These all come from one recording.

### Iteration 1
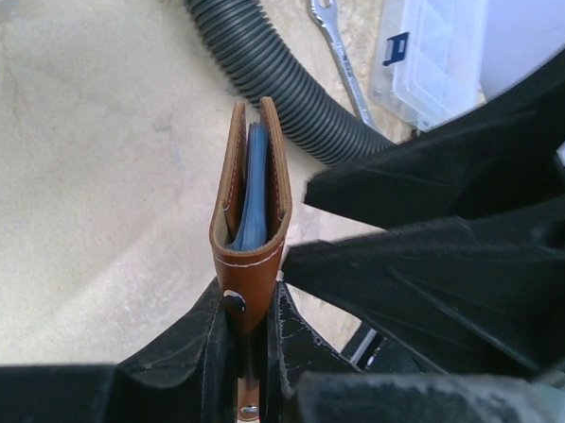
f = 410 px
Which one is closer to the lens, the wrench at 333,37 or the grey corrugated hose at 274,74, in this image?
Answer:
The grey corrugated hose, by the look of it.
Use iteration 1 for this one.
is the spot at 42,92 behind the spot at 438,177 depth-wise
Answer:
yes

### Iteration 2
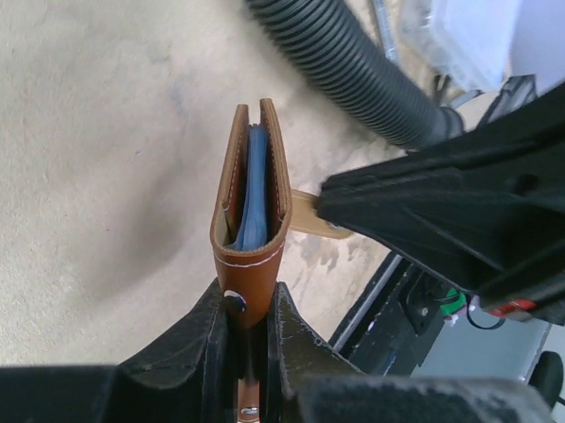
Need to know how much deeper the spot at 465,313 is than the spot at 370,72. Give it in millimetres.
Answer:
About 270 mm.
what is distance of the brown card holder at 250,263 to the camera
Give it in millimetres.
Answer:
Looks like 93 mm.
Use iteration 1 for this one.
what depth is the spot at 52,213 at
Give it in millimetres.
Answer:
Its depth is about 226 mm.

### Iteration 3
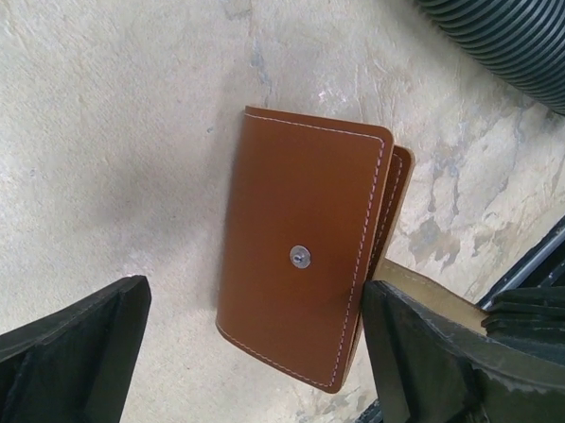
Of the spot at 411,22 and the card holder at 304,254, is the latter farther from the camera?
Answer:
no
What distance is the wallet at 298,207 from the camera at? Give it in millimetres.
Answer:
Around 157 mm.
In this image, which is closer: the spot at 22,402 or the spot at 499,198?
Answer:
That would be the spot at 22,402.

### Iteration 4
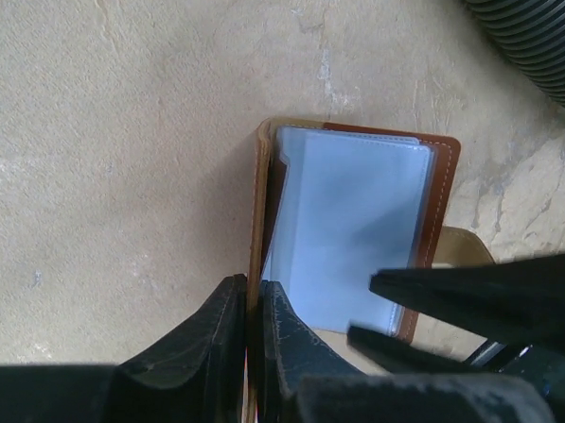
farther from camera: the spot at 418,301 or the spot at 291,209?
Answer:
That's the spot at 291,209.
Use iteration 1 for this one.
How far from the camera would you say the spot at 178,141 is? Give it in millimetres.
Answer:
About 276 mm.
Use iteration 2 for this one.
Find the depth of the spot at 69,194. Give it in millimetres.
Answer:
It's about 186 mm away.
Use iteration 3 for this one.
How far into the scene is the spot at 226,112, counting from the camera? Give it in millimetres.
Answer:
Depth: 178 mm.
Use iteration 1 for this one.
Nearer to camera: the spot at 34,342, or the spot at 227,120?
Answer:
It's the spot at 34,342.
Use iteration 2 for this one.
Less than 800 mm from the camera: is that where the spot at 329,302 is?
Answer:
yes
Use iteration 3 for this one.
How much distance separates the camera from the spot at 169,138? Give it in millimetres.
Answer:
171 mm, roughly.
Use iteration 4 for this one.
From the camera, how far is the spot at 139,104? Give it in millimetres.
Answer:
Depth: 159 mm.
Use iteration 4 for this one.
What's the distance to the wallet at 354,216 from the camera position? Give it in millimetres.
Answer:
The wallet at 354,216 sits about 182 mm away.
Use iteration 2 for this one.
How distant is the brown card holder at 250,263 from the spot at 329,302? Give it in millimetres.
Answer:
That's roughly 259 mm.
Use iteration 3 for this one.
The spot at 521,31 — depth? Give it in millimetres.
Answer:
Looks like 182 mm.
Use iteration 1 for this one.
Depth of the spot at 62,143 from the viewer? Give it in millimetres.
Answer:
229 mm from the camera.
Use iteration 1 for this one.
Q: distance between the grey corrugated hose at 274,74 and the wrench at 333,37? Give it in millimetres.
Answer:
I'd say 117 mm.
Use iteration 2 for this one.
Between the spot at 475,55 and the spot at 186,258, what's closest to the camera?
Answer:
The spot at 186,258 is the nearer one.
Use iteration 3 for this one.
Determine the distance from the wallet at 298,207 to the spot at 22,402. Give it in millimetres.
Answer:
Somewhere around 107 mm.
